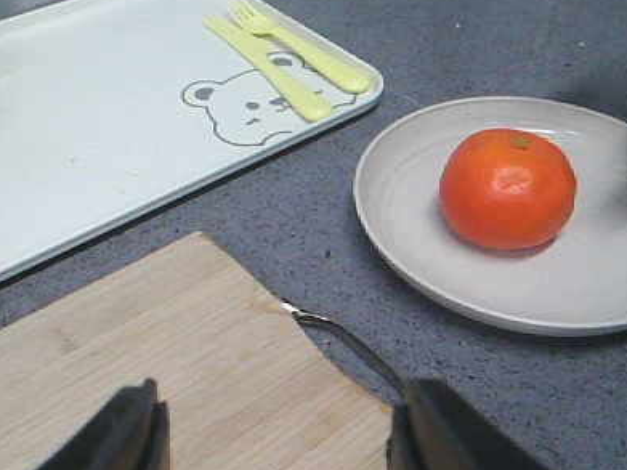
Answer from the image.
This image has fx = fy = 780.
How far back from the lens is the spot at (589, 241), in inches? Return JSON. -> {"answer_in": 18.0}
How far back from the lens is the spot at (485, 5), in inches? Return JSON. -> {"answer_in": 26.7}
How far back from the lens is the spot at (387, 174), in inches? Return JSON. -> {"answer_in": 19.0}
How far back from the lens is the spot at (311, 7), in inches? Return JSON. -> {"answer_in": 26.6}
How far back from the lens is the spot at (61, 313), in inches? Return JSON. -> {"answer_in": 15.3}
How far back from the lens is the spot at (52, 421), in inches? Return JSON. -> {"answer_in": 13.5}
